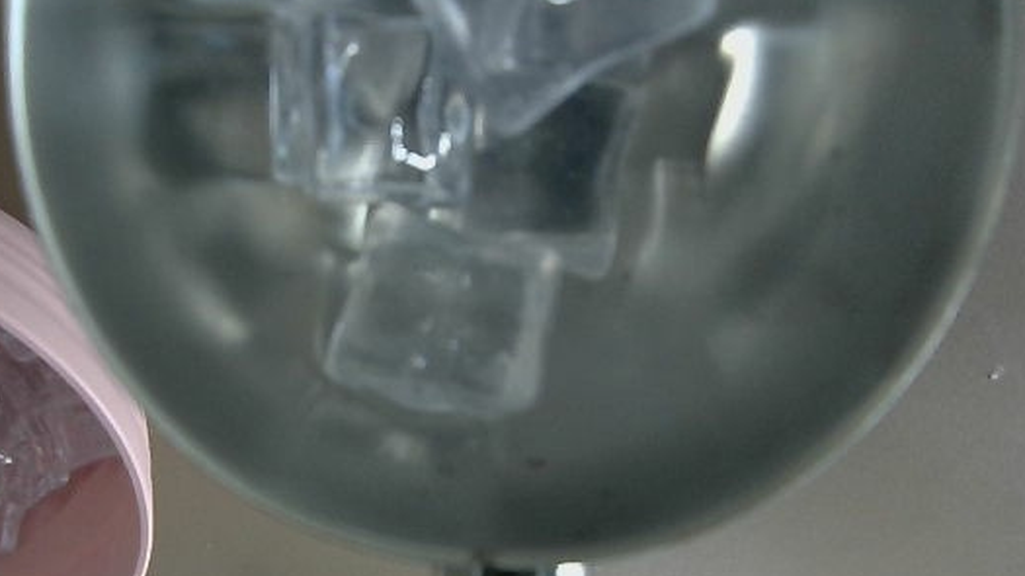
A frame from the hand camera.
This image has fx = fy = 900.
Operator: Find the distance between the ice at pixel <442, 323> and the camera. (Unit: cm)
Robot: 13 cm from the camera.
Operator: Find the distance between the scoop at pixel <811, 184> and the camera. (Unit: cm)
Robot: 15 cm from the camera.
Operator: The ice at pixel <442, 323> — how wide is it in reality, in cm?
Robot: It measures about 3 cm.
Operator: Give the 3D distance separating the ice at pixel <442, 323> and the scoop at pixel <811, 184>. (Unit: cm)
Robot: I'd say 7 cm.
